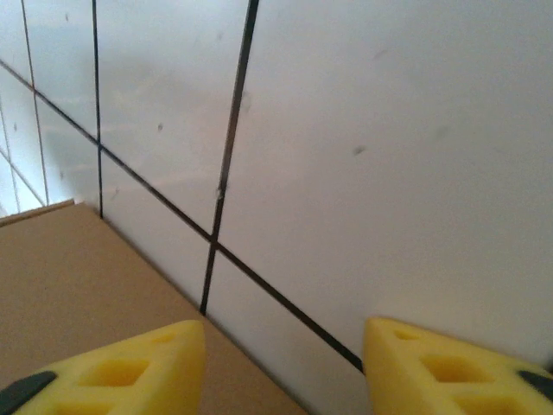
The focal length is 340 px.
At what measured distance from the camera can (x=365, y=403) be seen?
0.333 ft

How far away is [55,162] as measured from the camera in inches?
9.48

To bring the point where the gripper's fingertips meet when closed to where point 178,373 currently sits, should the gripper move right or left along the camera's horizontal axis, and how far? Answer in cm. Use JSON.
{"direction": "left", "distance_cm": 2.3}

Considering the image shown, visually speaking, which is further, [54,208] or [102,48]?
[54,208]

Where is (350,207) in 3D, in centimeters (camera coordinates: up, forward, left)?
(0.1, 8.9, -1.9)

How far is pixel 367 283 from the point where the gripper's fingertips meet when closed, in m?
0.027

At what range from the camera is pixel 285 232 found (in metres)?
0.106

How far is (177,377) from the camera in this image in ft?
0.236

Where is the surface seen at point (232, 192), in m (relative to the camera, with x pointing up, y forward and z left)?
(0.007, 0.119, 0.015)

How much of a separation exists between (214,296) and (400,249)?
86mm

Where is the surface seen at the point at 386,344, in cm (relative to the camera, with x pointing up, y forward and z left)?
(-2.9, 7.5, -2.4)

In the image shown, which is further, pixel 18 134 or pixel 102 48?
pixel 18 134

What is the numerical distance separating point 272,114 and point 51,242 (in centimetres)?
14.4

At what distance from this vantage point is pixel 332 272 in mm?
98

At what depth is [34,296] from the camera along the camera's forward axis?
5.65 inches

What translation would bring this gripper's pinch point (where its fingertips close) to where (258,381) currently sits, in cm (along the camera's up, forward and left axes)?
(-2.8, 3.2, 0.8)

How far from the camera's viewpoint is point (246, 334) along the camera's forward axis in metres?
0.134

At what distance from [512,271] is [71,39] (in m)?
0.213

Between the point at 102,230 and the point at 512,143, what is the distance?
7.57 inches

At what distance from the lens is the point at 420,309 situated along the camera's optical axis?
8.2cm

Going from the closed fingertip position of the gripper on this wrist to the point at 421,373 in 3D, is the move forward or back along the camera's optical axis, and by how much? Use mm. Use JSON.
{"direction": "back", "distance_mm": 30}

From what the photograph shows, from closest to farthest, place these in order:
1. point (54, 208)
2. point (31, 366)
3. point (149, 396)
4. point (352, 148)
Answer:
point (149, 396)
point (352, 148)
point (31, 366)
point (54, 208)

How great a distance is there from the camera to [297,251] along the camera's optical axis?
0.105 m

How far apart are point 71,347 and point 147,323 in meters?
0.028

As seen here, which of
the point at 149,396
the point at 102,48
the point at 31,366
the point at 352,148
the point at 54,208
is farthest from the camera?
the point at 54,208

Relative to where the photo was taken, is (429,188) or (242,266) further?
(242,266)

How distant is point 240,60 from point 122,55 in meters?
0.075
